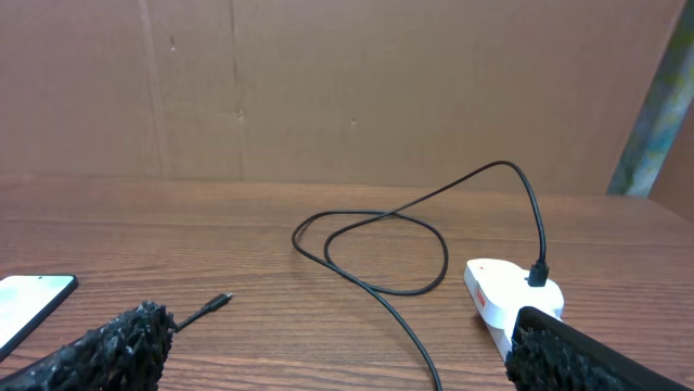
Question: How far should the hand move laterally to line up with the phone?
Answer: left: 12.2 inches

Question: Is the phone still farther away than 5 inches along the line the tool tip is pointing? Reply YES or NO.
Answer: YES

